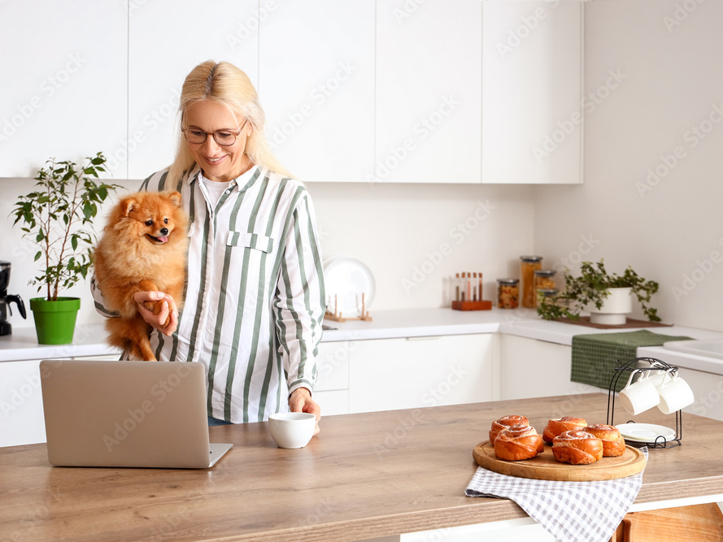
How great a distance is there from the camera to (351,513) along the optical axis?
1113 millimetres

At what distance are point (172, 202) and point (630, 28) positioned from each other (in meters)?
2.56

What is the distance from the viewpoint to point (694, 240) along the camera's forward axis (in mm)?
3077

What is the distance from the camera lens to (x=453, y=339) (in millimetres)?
3282

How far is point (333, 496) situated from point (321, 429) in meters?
0.39

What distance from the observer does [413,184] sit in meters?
3.80

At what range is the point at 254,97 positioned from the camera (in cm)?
164

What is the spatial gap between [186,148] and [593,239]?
95.1 inches

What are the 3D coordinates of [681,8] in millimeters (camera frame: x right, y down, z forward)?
(1255, -1029, 3104)

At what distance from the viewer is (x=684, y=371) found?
100 inches

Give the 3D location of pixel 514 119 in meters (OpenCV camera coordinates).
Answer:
(0.69, -0.68, 3.55)

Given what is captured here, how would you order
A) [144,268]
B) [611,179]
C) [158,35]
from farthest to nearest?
[611,179] > [158,35] > [144,268]

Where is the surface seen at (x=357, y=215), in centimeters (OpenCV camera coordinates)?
(-2, -26, 370)

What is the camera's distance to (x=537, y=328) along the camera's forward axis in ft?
10.5

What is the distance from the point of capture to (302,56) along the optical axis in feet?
10.4

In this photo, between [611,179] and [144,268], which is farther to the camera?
[611,179]

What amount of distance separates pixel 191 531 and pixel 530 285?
303cm

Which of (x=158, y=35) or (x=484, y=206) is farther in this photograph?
(x=484, y=206)

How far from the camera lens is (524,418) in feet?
4.61

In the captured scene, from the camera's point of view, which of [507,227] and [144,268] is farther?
[507,227]

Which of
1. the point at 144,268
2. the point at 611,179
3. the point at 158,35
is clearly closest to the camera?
the point at 144,268

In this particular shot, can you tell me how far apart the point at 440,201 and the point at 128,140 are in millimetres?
1560

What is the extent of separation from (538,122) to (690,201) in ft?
2.64
